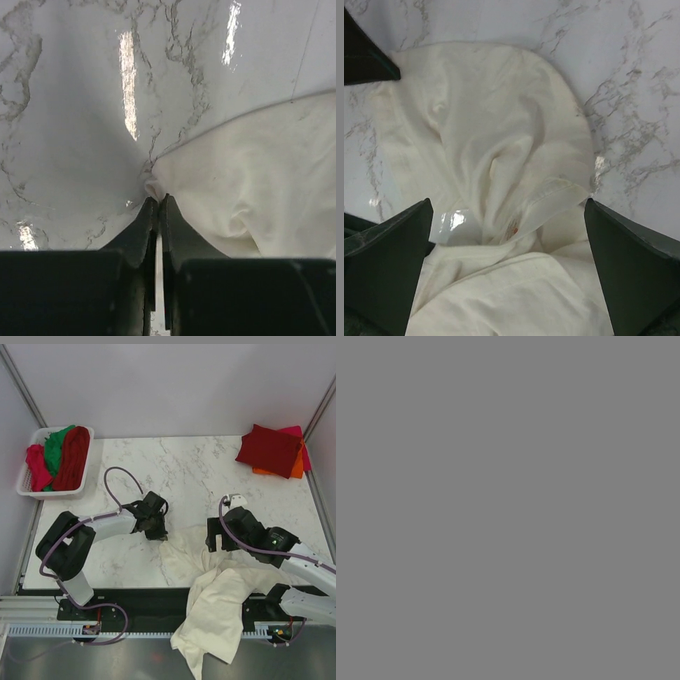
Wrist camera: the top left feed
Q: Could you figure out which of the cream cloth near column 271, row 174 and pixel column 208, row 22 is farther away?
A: It would be the cream cloth near column 271, row 174.
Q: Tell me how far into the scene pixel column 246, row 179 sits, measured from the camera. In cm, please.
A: Looks like 17 cm.
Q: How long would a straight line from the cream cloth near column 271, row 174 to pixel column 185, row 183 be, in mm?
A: My estimate is 56 mm.
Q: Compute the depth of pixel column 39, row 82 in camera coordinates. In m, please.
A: Pixel column 39, row 82 sits about 0.10 m away.
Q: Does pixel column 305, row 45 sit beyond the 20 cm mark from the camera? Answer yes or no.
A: No
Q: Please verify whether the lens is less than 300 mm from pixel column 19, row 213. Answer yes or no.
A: Yes
